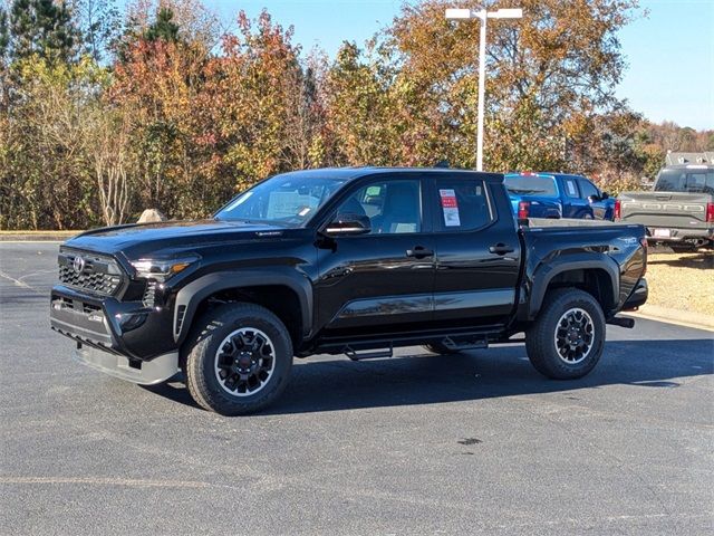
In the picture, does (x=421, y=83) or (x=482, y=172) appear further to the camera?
(x=421, y=83)

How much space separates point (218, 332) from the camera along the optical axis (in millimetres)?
6512

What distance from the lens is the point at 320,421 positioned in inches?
260

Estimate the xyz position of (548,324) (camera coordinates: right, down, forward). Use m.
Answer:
(1.74, 0.51, 8.18)

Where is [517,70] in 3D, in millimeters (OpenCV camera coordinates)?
(5850, -7195, 32938)

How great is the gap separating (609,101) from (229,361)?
99.9ft

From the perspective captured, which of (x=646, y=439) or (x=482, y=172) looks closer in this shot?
(x=646, y=439)

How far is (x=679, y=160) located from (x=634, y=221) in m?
4.23

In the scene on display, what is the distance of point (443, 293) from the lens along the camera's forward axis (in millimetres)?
7527

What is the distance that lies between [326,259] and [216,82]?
23.1 metres

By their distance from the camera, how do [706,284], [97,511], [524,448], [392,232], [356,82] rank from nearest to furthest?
[97,511], [524,448], [392,232], [706,284], [356,82]

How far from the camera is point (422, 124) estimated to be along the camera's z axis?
2556 cm

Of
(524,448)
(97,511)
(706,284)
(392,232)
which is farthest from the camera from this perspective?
(706,284)

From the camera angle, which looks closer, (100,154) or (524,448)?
(524,448)

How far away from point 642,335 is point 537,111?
1696 centimetres

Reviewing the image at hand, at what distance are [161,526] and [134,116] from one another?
24.8m

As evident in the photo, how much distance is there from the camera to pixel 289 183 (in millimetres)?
7812

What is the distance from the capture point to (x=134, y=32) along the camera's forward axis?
35.9 meters

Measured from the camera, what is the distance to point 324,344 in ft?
23.5

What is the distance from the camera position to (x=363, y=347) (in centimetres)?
725

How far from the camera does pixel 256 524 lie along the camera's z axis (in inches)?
180

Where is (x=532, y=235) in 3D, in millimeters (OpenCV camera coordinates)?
(1581, -296, 8109)

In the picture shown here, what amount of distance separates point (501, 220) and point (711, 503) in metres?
3.38
